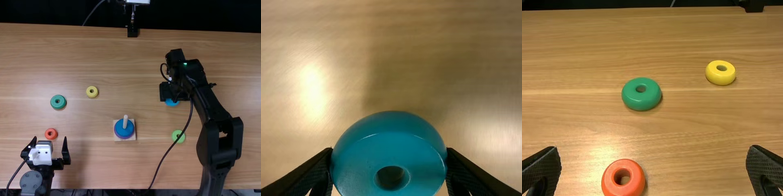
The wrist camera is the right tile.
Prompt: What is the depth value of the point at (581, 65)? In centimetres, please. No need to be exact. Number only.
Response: 36

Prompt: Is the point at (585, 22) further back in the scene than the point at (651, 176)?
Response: yes

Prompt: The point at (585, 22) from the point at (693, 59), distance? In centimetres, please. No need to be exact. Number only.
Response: 31

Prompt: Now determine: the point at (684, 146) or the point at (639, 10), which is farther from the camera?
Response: point at (639, 10)

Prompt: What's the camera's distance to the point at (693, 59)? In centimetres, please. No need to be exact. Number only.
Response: 37

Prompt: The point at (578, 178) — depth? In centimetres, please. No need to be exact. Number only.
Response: 21

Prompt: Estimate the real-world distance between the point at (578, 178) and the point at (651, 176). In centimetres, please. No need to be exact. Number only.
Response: 8

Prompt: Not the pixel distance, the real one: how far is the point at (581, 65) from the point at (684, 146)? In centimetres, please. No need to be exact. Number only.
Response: 24

